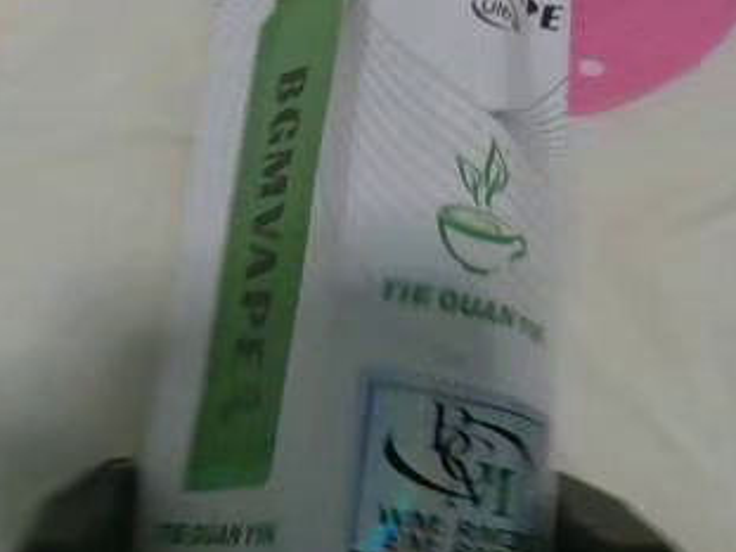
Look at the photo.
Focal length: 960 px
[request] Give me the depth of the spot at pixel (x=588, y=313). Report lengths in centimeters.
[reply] 13.0 cm
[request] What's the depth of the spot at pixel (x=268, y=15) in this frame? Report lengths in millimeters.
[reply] 121 mm
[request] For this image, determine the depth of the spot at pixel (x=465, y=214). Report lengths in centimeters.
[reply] 10.0 cm
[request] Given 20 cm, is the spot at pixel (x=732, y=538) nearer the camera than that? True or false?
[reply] true
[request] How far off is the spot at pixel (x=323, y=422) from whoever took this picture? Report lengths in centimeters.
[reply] 8.8 cm
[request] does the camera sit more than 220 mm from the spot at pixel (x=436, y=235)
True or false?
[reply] false
